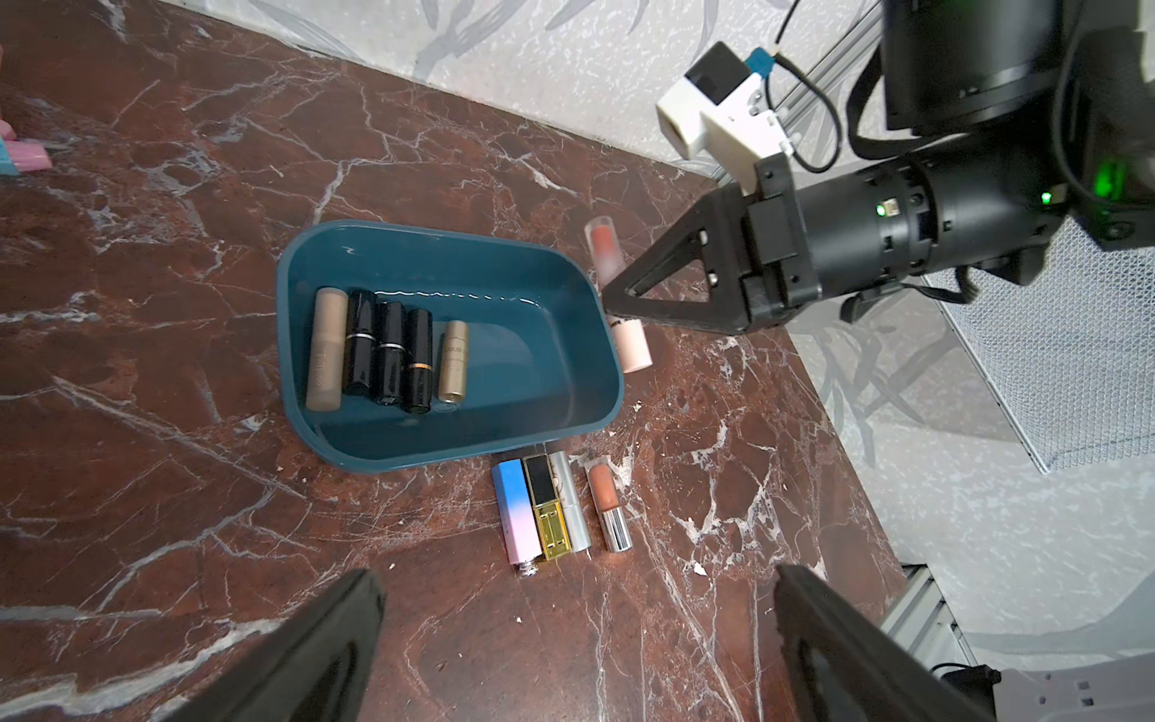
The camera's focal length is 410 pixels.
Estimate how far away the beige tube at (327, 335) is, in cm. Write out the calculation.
Physical size ≈ 8.6 cm
Edges: (322, 411), (331, 287)
Size in pixels = √((331 - 322)² + (411 - 287)²) = 124 px
Distance = focal length · physical size / size in pixels = 410 · 8.6 / 124 = 28.4 cm
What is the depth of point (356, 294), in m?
0.310
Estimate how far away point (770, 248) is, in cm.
18.0
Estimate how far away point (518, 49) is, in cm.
51.0
